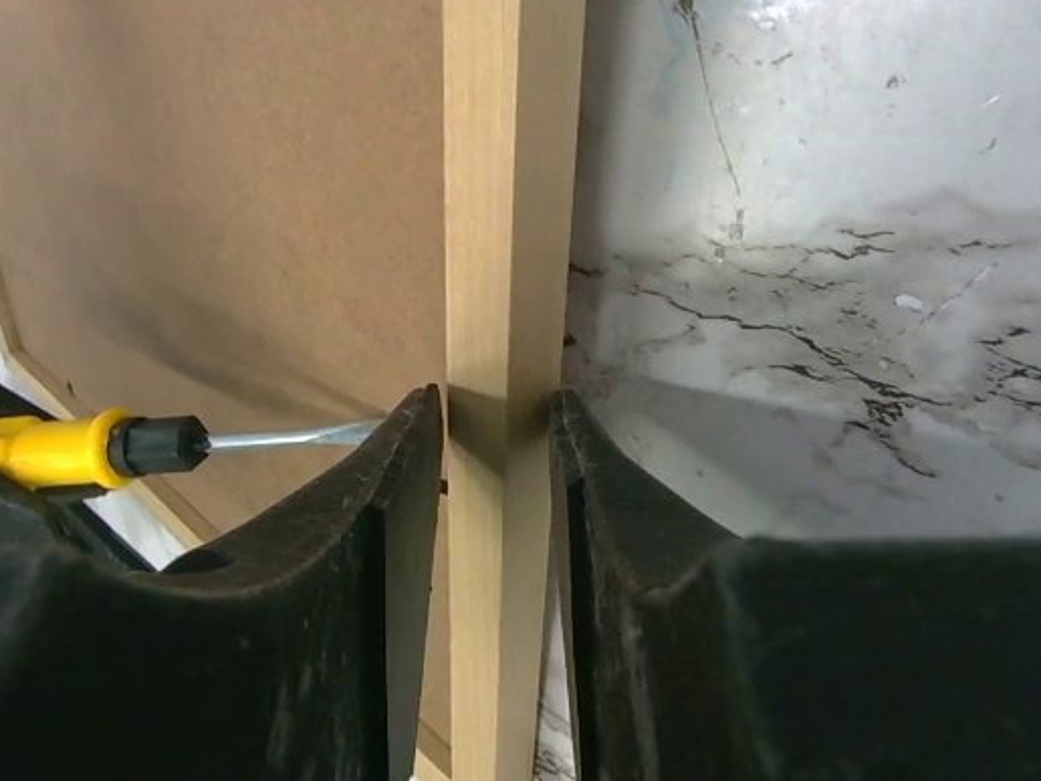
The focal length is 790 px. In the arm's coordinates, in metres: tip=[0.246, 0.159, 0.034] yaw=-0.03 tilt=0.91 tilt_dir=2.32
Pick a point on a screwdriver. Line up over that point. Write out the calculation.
Screwdriver: pixel (107, 449)
Going straight down, the gripper lands at: (494, 406)
Offset right in the picture ≈ -0.086 m
Offset up in the picture ≈ -0.021 m
Picture right, in the arm's axes = (cos(yaw), sin(yaw)) = (cos(-0.03), sin(-0.03)) = (1.000, -0.030)
Picture up, in the arm's axes = (-sin(yaw), cos(yaw)) = (0.030, 1.000)
Move = offset right × picture right + offset up × picture up = -0.086 × (1.000, -0.030) + (-0.021) × (0.030, 1.000) = (-0.087, -0.018) m
New position = tip + move = (0.246, 0.159) + (-0.087, -0.018) = (0.159, 0.141) m
Length of the move = √((-0.087)² + (-0.018)²) = 0.089 m
Lined up before moving (within 0.02 m)? 0.089 ≥ 0.02, so no
